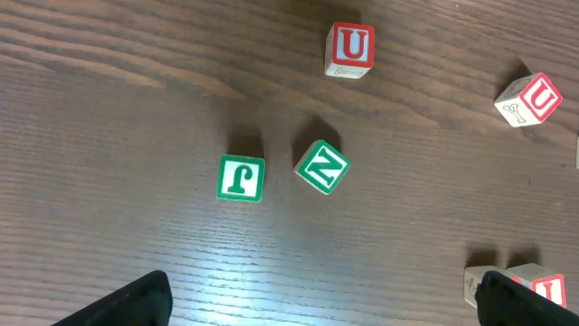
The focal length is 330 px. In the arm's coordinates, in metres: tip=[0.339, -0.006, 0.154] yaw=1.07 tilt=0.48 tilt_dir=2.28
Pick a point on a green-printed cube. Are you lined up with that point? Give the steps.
Green-printed cube: pixel (322, 166)
Going straight down, the gripper lands at: (282, 216)
Offset right in the image ≈ 0.025 m
Offset up in the image ≈ 0.039 m
Image right, in the arm's axes = (cos(yaw), sin(yaw)) = (cos(1.07), sin(1.07)) = (0.480, 0.877)
Image up, in the arm's axes = (-sin(yaw), cos(yaw)) = (-0.877, 0.480)
Move = offset right * image right + offset up * image up = 0.025 * (0.480, 0.877) + 0.039 * (-0.877, 0.480) = (-0.022, 0.041) m
New position = tip + move = (0.339, -0.006) + (-0.022, 0.041) = (0.317, 0.035) m
Distance to move = sqrt((-0.022)^2 + 0.041^2) = 0.047 m
Lined up (within 0.02 m)? 0.047 >= 0.02, so no
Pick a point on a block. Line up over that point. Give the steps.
Block: pixel (525, 104)
Going straight down, the gripper lands at: (282, 216)
Offset right in the image ≈ 0.187 m
Offset up in the image ≈ 0.091 m
Image right, in the arm's axes = (cos(yaw), sin(yaw)) = (cos(1.07), sin(1.07)) = (0.480, 0.877)
Image up, in the arm's axes = (-sin(yaw), cos(yaw)) = (-0.877, 0.480)
Move = offset right * image right + offset up * image up = 0.187 * (0.480, 0.877) + 0.091 * (-0.877, 0.480) = (0.010, 0.208) m
New position = tip + move = (0.339, -0.006) + (0.010, 0.208) = (0.349, 0.202) m
Distance to move = sqrt(0.010^2 + 0.208^2) = 0.208 m
Lined up already (within 0.02 m)? 0.208 >= 0.02, so no
